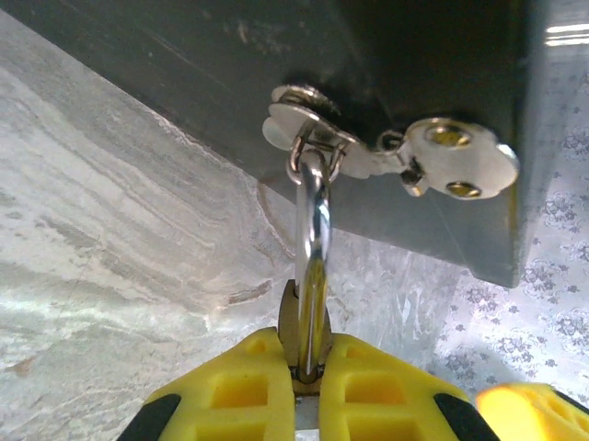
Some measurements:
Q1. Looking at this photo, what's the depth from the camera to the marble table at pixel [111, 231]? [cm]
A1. Roughly 9.3 cm.

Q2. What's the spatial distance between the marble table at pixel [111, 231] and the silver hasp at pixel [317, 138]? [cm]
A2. About 6.3 cm, straight-line.

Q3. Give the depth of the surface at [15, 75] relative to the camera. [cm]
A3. 6.9 cm or so.

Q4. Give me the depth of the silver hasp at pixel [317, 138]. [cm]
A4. It's about 6.1 cm away.

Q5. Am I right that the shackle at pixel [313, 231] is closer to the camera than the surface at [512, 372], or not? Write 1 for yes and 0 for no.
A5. 1

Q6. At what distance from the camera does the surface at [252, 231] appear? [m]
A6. Looks like 0.137 m.

